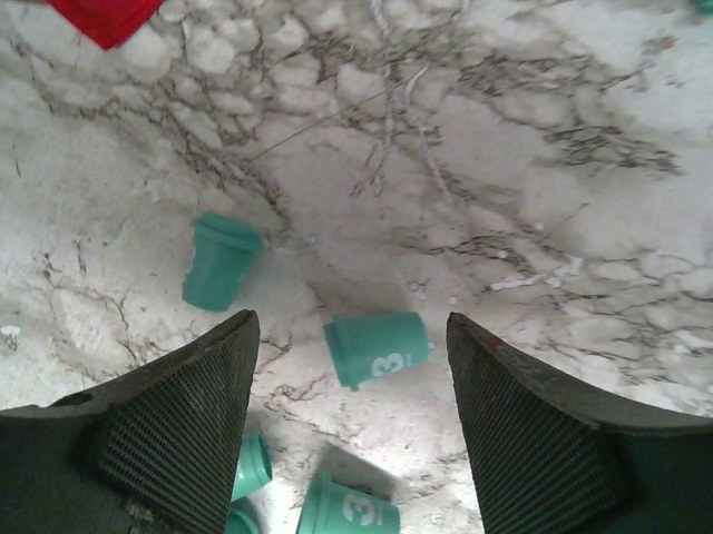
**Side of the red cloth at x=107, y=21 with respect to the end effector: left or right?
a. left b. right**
a

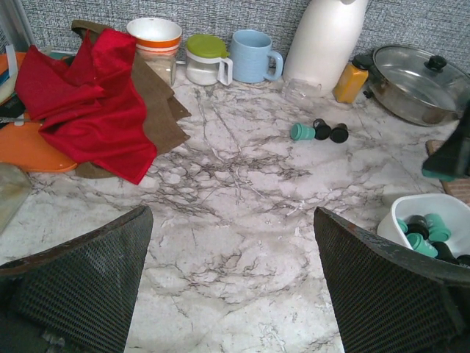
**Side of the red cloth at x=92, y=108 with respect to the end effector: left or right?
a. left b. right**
a

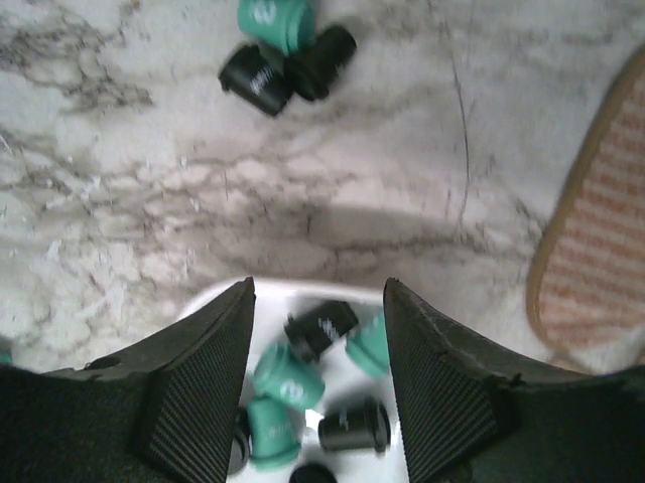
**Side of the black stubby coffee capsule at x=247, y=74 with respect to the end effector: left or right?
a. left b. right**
a

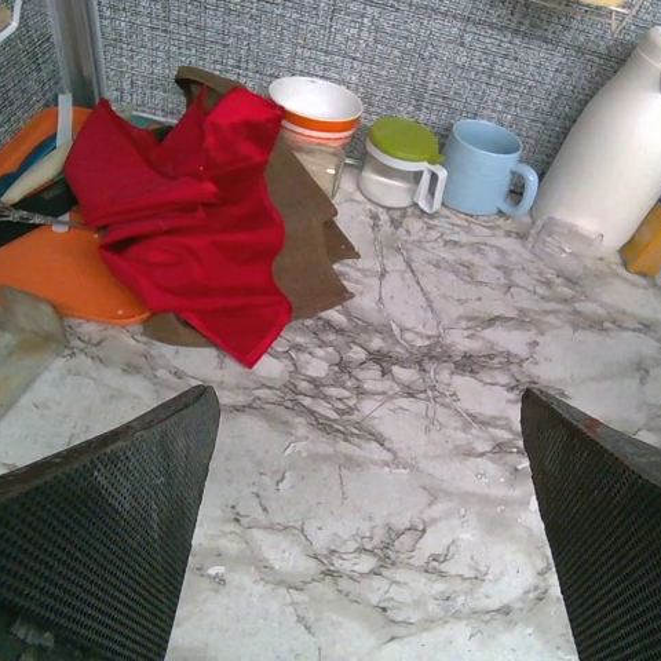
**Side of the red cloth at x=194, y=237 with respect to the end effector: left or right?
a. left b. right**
a

